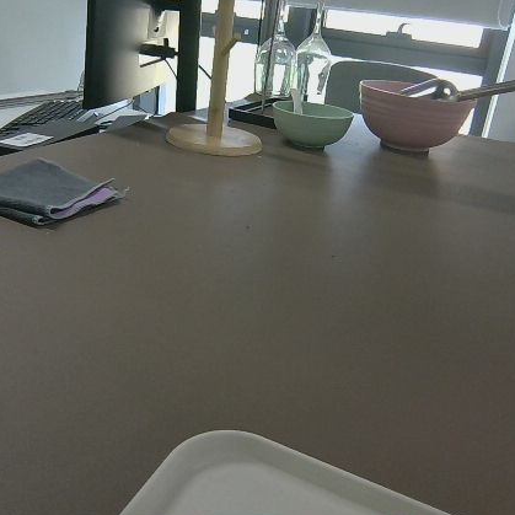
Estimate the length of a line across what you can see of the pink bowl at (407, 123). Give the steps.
Real size: about 16.5 cm
Edges: (360, 104), (457, 130)
Apparent size = sqrt((457 - 360)^2 + (130 - 104)^2) = 100 px
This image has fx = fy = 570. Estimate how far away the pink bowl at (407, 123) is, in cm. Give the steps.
Depth = focal length * real size / apparent size = 570 * 16.5 / 100 = 94.0 cm
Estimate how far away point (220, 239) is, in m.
0.549
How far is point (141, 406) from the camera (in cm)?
31.9
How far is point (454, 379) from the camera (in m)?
0.375
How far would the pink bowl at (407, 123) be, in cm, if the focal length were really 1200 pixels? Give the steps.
Depth = focal length * real size / apparent size = 1200 * 16.5 / 100 = 198.0 cm
